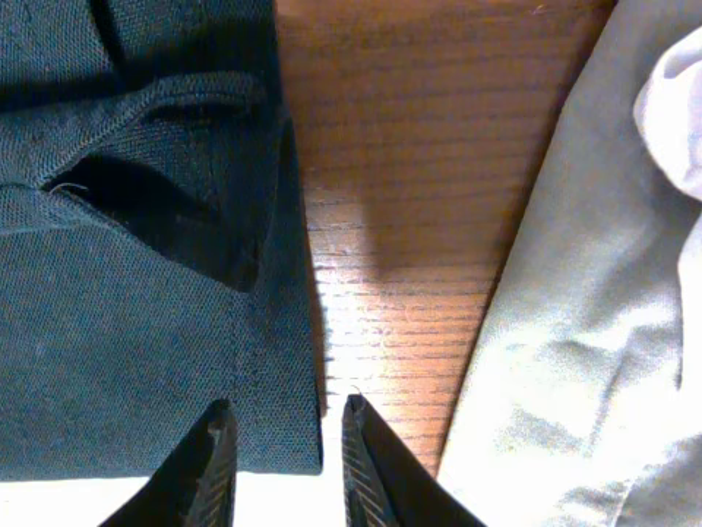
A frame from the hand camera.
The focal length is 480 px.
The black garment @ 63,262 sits twelve centimetres from the camera.
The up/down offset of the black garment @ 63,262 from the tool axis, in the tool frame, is two centimetres up.
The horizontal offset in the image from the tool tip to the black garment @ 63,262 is six centimetres to the left.
